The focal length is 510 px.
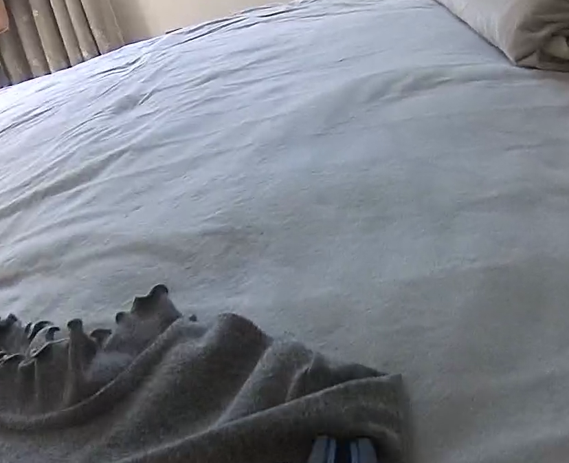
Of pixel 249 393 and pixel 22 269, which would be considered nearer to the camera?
pixel 249 393

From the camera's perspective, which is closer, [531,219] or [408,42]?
[531,219]

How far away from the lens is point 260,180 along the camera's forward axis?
33.2 centimetres

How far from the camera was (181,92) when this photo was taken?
0.623 metres

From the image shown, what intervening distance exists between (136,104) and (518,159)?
0.501 meters

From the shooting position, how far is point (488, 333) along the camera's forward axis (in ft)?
0.587

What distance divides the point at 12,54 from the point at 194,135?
2.396 meters

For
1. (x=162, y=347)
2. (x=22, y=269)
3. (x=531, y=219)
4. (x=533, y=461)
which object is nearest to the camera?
(x=533, y=461)

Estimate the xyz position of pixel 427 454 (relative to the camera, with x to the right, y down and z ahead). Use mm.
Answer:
(44, 69, 144)

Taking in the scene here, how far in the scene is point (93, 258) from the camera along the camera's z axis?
310 millimetres

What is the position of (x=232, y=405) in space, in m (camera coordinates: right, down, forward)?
(-0.019, 0.059, 0.170)

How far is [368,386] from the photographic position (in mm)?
164

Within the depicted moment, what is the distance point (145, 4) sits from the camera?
2.252 meters

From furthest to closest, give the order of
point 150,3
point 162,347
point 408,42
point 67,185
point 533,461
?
point 150,3 > point 408,42 > point 67,185 > point 162,347 > point 533,461

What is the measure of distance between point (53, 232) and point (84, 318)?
13.7cm

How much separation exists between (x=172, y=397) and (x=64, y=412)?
0.050m

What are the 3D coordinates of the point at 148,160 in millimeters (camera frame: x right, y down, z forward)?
(-118, -64, 435)

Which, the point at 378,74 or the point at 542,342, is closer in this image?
the point at 542,342

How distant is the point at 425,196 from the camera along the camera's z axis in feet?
0.885

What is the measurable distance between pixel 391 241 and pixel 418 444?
11.3 centimetres

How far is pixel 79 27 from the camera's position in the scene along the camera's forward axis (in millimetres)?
2178

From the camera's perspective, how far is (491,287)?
19.8 centimetres

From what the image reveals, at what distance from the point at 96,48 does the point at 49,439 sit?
7.964 ft
